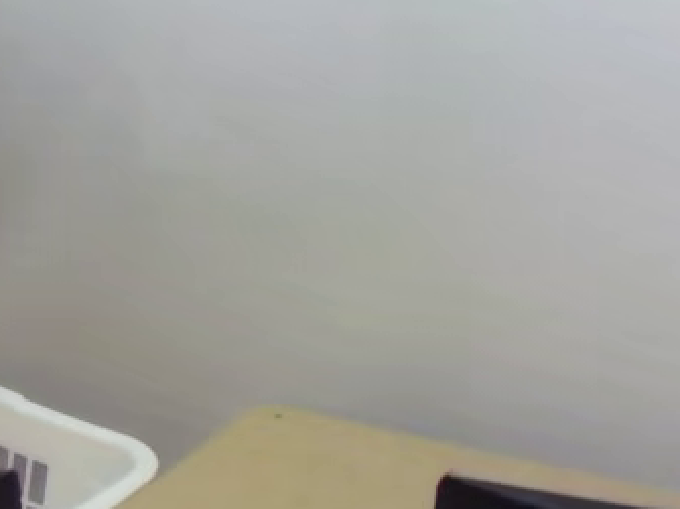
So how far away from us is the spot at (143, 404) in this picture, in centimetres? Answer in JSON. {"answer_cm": 69.6}
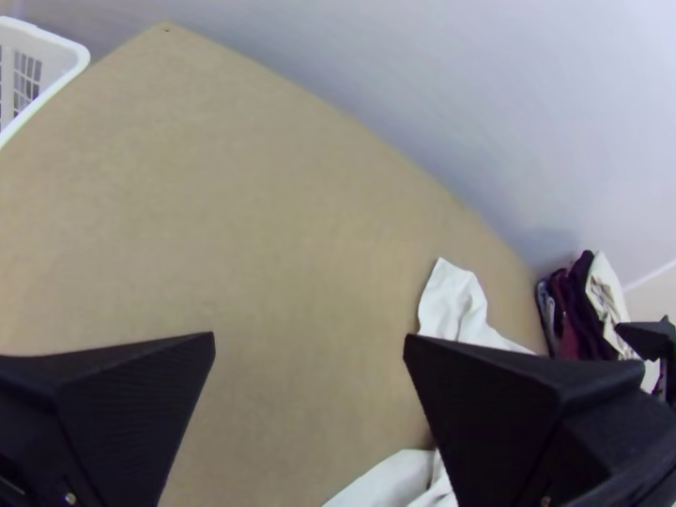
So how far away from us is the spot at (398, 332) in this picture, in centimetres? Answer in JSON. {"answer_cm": 34.8}
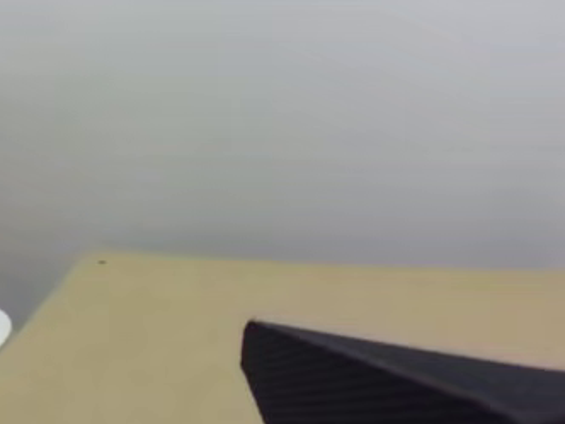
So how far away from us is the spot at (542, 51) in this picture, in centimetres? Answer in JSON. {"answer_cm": 59.3}
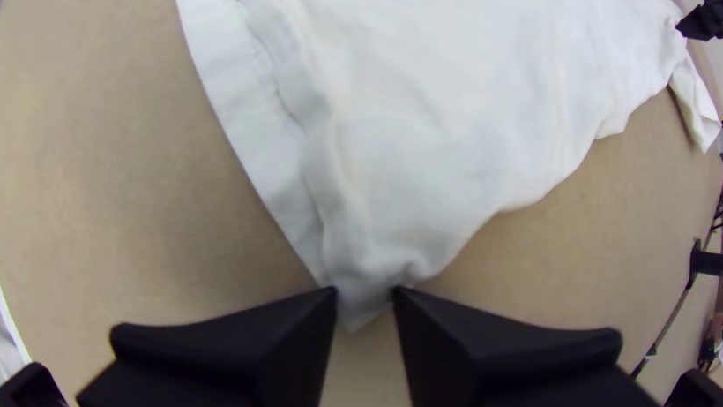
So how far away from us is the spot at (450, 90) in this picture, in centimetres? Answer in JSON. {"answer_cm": 12.9}
